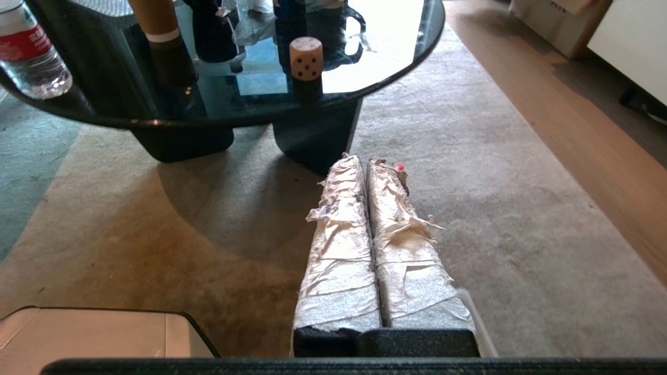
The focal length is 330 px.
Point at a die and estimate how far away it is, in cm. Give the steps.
Position in the image: (306, 58)
Edges: (305, 36), (307, 82)
Apparent span = √((307 - 305)² + (82 - 36)²) = 46 px
Actual span ≈ 6.9 cm
Depth = focal length × actual span / apparent span = 330 × 6.9 / 46 = 49.5 cm
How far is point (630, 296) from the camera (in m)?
0.77
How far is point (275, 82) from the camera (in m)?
0.54
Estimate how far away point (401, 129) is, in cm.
113.9
